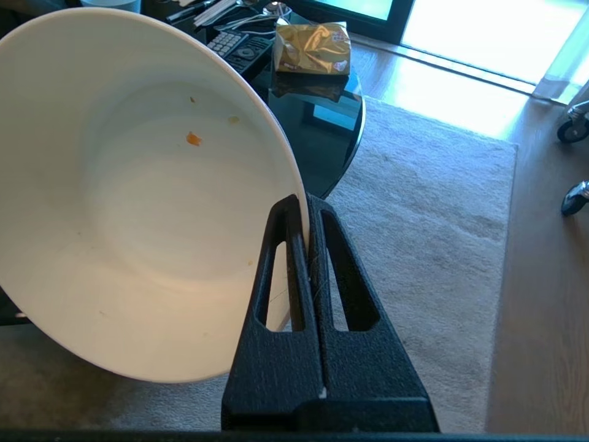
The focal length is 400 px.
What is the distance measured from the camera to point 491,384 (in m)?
0.853

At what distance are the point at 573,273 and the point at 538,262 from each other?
94mm

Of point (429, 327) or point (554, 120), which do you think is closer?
point (429, 327)

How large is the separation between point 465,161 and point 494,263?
0.402 meters

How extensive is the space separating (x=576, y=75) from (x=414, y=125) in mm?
708

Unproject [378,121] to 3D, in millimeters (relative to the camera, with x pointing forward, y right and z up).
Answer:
(1412, 295, 352)

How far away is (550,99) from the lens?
5.397 feet

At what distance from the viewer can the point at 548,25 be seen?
173.1 cm

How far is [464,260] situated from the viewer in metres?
1.049

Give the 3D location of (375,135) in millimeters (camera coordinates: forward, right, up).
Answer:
(1356, 273, 290)

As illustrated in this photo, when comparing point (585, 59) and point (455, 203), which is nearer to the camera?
point (455, 203)

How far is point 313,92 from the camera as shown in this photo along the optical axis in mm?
681

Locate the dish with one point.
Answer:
(122, 190)

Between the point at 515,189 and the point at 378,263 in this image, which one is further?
the point at 515,189

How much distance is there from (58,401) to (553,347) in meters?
1.063

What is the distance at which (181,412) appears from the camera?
2.334ft

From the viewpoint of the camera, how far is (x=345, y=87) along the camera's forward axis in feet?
2.311

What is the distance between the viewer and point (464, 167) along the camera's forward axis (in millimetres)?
1298

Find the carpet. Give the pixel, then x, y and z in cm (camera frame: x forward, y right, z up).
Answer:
(429,245), at (106.7, 35.7, -6.5)
